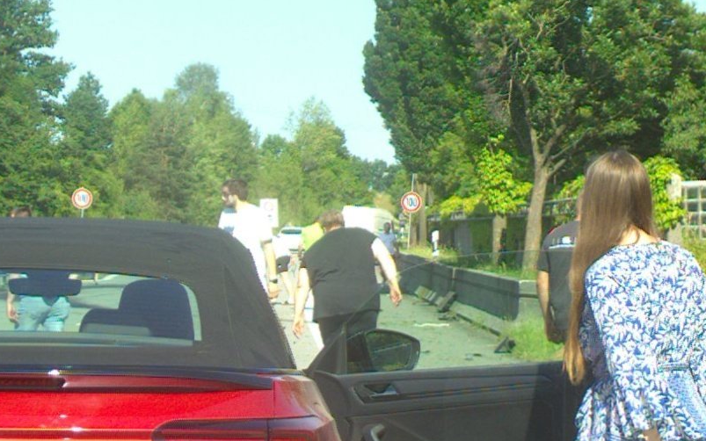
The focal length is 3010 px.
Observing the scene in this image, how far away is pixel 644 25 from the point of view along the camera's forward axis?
53.2m

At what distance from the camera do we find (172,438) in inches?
271

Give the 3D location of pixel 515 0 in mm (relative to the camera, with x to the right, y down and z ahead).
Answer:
(3427, -4619, 63884)

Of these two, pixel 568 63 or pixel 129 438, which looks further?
pixel 568 63

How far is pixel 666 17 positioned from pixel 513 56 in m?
3.93

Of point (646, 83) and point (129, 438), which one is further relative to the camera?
point (646, 83)

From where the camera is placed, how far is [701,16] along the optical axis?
53218 mm

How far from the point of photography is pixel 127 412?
6.88 metres

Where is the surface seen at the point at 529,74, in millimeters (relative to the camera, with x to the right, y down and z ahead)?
(3196, -2630, 54706)

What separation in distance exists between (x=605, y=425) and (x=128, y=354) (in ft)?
5.61

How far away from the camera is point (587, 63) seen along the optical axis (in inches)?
2173

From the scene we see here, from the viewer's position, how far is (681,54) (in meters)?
54.7

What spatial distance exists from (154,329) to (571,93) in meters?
48.4

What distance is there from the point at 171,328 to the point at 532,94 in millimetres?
48210

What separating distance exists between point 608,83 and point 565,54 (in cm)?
94

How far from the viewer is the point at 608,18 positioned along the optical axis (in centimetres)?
5504

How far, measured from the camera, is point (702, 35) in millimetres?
53036

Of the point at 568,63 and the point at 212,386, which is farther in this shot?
the point at 568,63

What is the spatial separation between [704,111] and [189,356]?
4600 cm

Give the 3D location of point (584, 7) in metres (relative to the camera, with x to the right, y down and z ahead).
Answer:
(4.14, -3.80, 54.35)

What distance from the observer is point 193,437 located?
6865 millimetres
